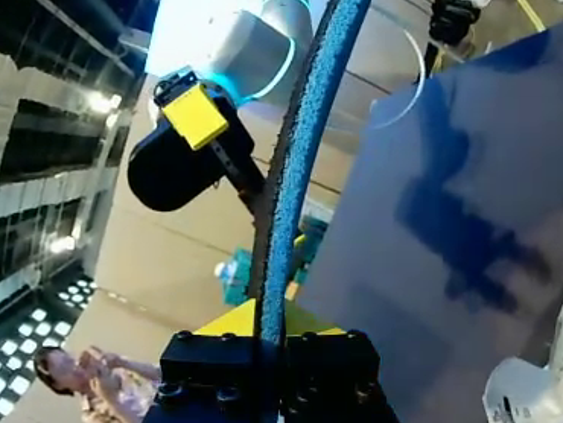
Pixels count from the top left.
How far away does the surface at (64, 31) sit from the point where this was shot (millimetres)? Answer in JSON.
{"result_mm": 3742}

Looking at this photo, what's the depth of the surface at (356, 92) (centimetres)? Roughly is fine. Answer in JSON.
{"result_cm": 212}

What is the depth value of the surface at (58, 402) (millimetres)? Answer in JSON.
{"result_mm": 1398}

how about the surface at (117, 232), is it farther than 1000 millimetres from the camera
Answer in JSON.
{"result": true}

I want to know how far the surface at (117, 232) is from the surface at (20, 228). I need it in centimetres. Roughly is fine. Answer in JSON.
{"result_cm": 436}

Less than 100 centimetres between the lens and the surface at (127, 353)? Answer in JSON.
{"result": false}

